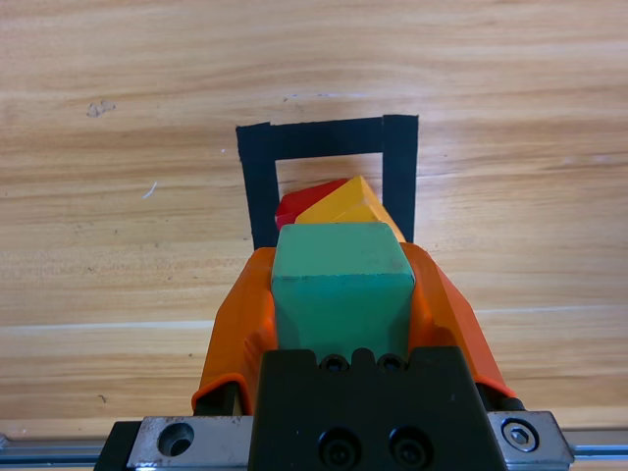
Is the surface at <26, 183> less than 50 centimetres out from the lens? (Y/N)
Y.
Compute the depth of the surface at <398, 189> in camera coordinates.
It's roughly 23.0 centimetres from the lens.
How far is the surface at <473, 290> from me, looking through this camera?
25.5 centimetres from the camera.
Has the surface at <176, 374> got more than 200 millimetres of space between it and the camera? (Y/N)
Y.
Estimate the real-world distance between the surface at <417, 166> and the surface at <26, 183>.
roughly 23.9 centimetres
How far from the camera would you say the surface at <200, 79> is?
21.0 centimetres from the camera.
